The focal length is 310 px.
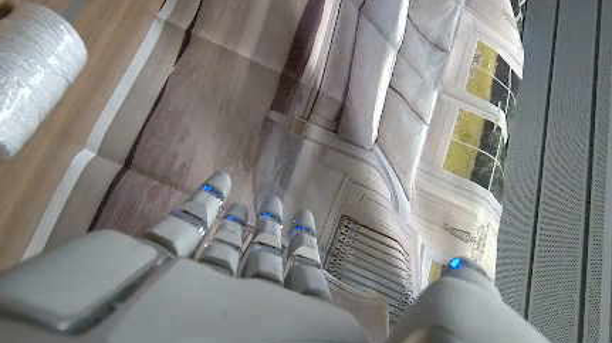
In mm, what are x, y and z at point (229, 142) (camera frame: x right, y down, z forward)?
(-131, -44, 550)

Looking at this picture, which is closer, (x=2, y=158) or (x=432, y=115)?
(x=2, y=158)

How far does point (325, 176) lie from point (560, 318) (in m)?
1.23

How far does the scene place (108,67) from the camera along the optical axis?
0.45m

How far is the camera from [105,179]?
17.68 inches

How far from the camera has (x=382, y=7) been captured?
0.71 m

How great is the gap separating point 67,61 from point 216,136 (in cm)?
30.1

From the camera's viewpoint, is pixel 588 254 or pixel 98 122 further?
pixel 588 254

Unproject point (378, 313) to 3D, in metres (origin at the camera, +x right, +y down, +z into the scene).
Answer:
(0.134, 0.244, 0.557)

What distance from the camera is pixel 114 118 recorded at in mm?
485

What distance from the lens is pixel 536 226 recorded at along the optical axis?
1374 millimetres

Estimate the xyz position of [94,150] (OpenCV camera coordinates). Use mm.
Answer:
(-304, -25, 463)

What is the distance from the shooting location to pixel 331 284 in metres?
0.56

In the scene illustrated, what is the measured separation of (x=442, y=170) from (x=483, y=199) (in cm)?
11.8

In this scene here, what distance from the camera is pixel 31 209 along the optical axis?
0.37m

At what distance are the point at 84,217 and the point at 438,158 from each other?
0.69 m

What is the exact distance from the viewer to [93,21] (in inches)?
14.32

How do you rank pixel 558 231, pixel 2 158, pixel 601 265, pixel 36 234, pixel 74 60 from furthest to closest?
1. pixel 558 231
2. pixel 601 265
3. pixel 36 234
4. pixel 74 60
5. pixel 2 158

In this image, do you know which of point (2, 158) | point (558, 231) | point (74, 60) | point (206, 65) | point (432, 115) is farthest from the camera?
point (558, 231)

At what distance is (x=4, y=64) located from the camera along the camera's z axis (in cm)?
21.2

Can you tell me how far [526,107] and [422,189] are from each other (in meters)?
1.38

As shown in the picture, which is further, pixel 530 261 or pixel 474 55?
pixel 530 261

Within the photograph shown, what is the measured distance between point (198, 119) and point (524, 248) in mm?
1485
